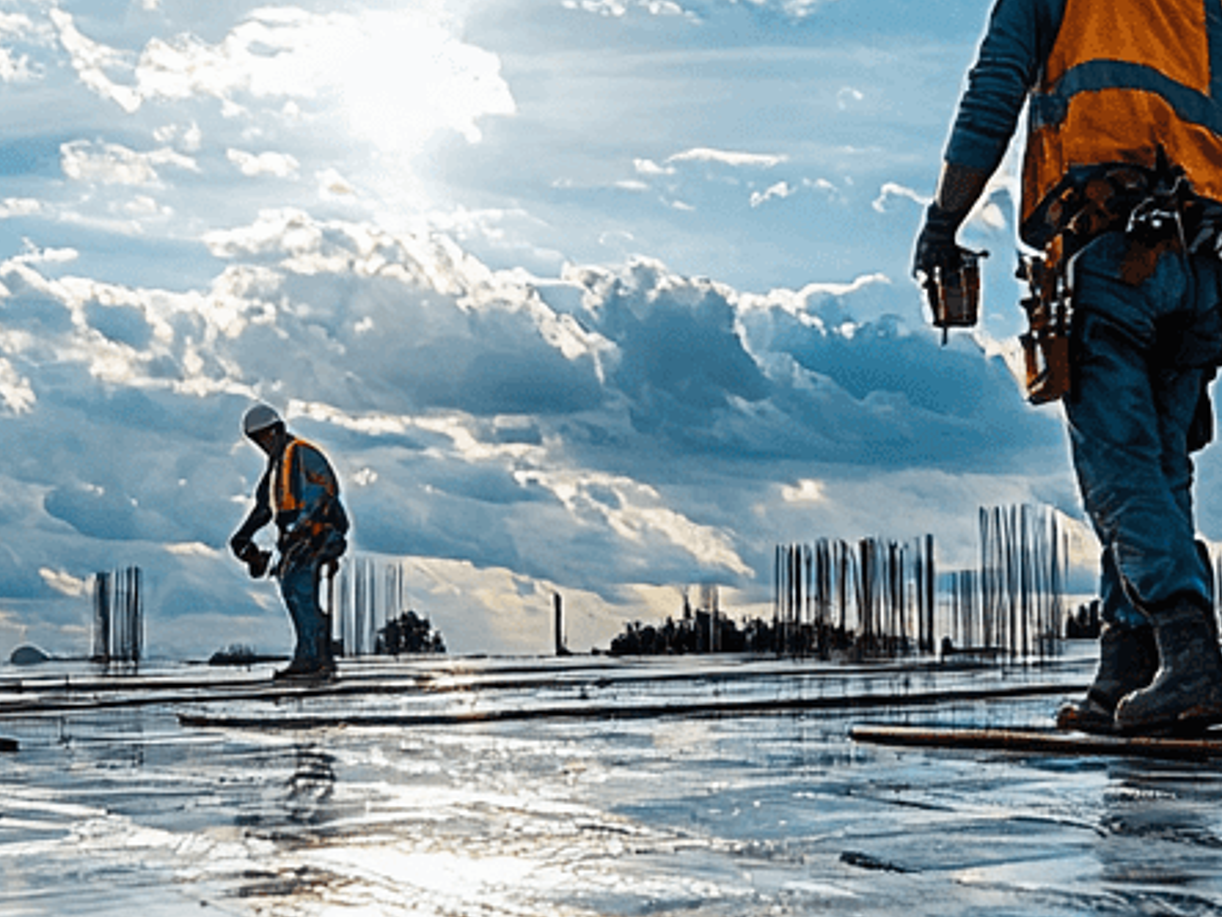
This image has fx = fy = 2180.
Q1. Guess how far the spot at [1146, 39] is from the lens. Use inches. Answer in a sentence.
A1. The spot at [1146, 39] lies at roughly 181.2 in from the camera.

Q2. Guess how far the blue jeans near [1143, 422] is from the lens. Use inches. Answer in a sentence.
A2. The blue jeans near [1143, 422] lies at roughly 186.0 in from the camera.

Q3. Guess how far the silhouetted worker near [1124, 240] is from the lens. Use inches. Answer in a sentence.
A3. The silhouetted worker near [1124, 240] lies at roughly 181.1 in from the camera.

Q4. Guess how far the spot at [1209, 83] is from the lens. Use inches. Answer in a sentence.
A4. The spot at [1209, 83] lies at roughly 183.0 in from the camera.

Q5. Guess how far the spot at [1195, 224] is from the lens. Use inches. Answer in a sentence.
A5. The spot at [1195, 224] lies at roughly 181.7 in from the camera.

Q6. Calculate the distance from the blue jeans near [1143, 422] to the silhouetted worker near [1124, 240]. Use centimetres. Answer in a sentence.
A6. The 3D distance between the blue jeans near [1143, 422] and the silhouetted worker near [1124, 240] comes to 39.6 cm.

